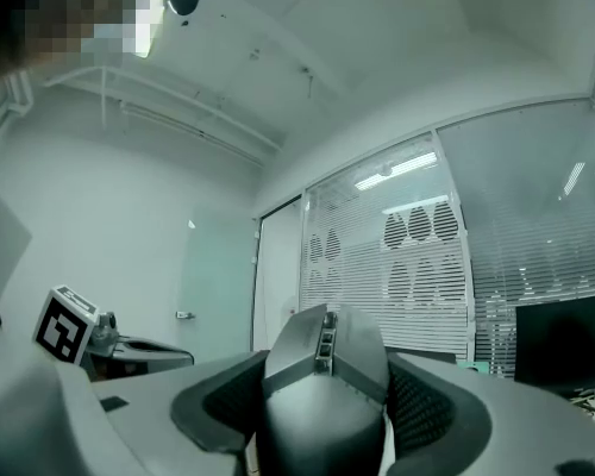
[INFO] pixel of the mouse: column 320, row 418
